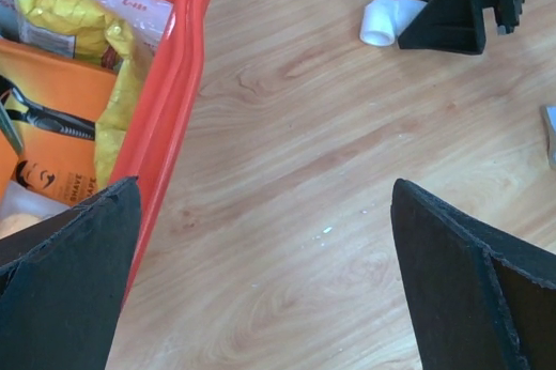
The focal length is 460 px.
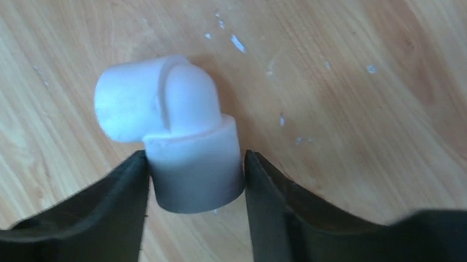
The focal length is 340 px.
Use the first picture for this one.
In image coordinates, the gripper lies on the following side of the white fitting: left.
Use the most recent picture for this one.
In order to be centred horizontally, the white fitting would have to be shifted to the right.
